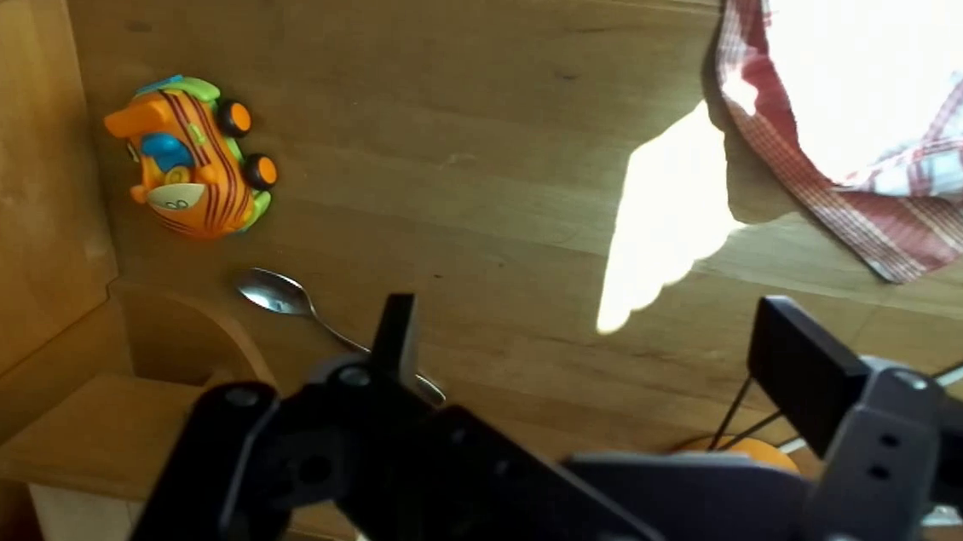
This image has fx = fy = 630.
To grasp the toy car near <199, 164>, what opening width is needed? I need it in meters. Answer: around 0.096 meters
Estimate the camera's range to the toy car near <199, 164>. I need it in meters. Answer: around 0.445 meters
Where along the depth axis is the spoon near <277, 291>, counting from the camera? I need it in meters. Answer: around 0.531 meters
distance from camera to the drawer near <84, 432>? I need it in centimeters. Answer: around 36.0 centimeters
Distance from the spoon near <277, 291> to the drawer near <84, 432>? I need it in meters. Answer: around 0.194 meters
